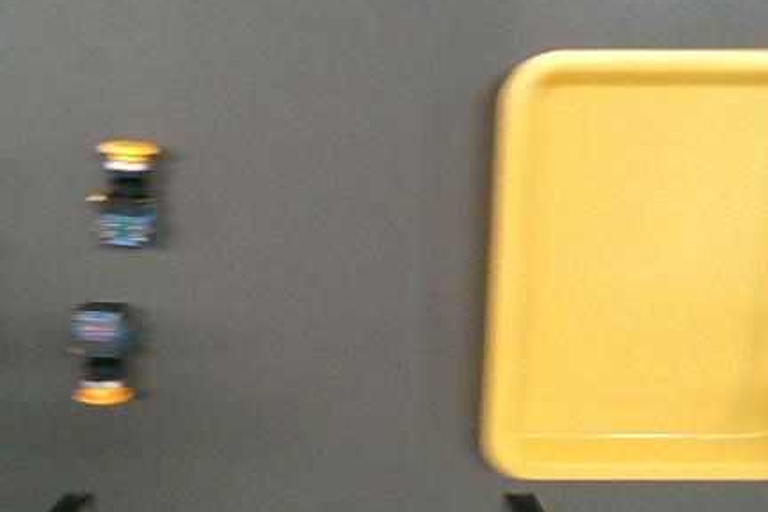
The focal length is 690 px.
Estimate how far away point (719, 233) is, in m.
0.53
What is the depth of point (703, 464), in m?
0.56
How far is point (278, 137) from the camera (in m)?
0.53
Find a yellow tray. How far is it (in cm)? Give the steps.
Pixel: (680, 192)
Endpoints: (668, 477), (691, 51)
Size in the image = √((691 − 668)² + (477 − 51)²) = 427 px
Real size ≈ 33.3 cm
Depth = focal length × real size ÷ size in the image = 690 × 33.3 ÷ 427 = 53.8 cm
